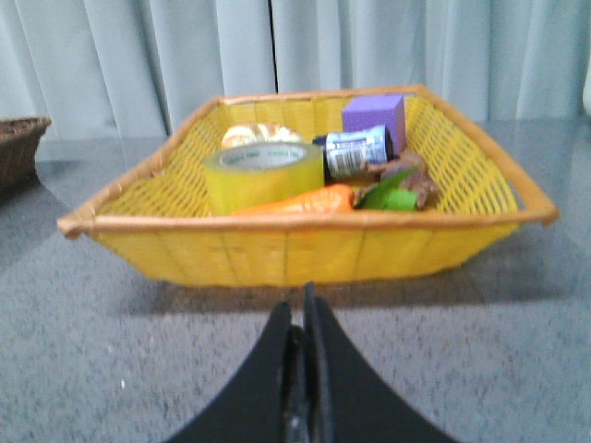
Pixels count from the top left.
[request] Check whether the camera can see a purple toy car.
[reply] No
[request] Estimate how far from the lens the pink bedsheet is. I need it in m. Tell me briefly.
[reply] I can't tell, because I don't see any pink bedsheet.
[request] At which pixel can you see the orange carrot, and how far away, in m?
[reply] (295, 199), 0.345 meters
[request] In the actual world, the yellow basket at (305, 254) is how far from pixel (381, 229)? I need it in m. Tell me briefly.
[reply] Close to 0.051 meters.
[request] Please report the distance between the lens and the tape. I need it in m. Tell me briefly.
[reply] Its depth is about 0.371 meters.
